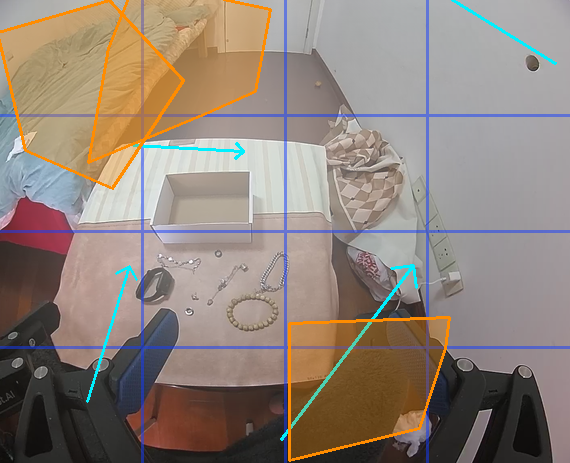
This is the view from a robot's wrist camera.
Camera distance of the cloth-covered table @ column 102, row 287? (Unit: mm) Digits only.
387
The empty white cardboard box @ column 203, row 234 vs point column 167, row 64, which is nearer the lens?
empty white cardboard box @ column 203, row 234
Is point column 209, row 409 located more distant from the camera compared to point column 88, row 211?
Yes.
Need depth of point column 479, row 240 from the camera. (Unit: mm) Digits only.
556
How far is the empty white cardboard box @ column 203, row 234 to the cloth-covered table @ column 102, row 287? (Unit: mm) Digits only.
241
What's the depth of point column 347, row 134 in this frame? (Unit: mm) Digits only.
952
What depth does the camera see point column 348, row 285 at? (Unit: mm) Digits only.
913
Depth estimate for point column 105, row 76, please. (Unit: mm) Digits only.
595
